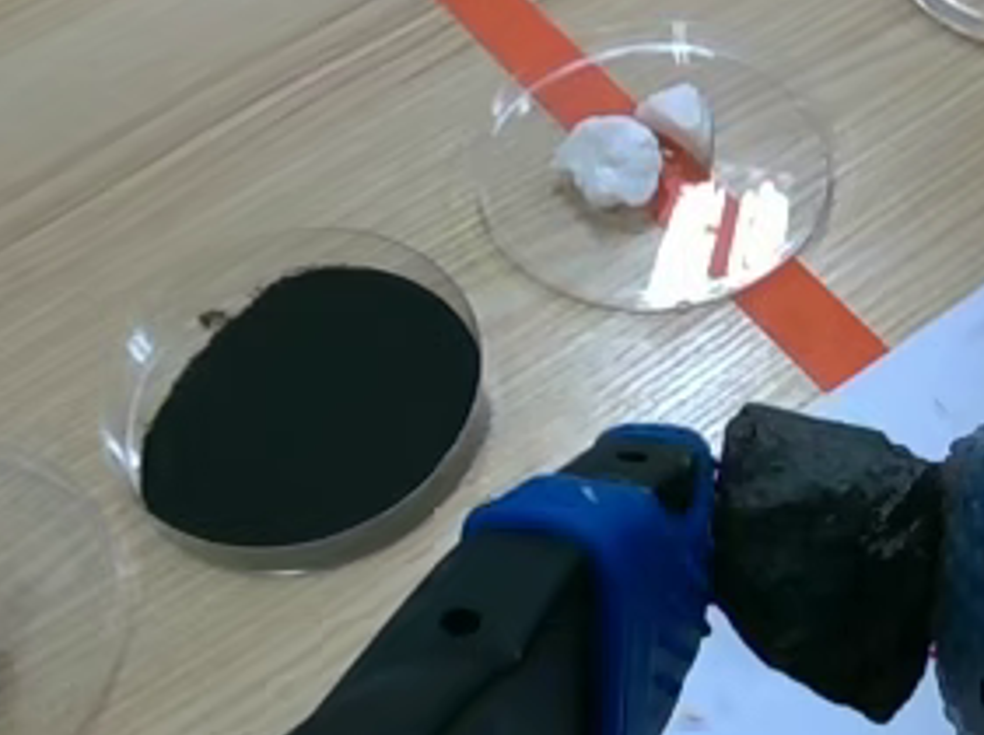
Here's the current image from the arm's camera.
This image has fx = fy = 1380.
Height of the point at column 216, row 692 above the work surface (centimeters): 0.0
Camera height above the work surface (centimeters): 27.0
